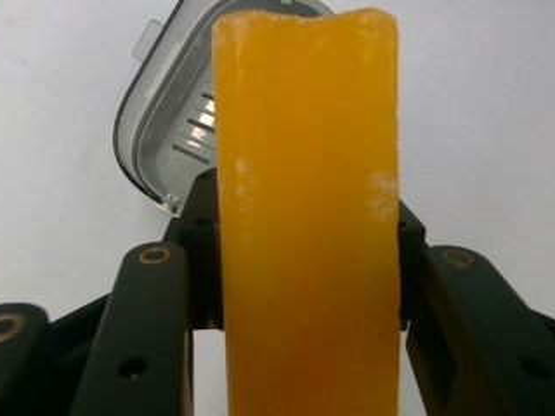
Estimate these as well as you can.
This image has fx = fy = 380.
range to the spot at [71, 33]: 242 mm.
the dish @ [170, 130] depth (from camera): 202 mm.
further back: the orange bar @ [307, 208] or the spot at [521, 108]: The spot at [521, 108].
the spot at [262, 96] depth value: 71 mm.
the spot at [380, 252] z-depth: 75 mm.
3D distance between the spot at [54, 207] and the spot at [512, 89]: 287 mm.
estimated depth of the spot at [361, 380]: 76 mm.
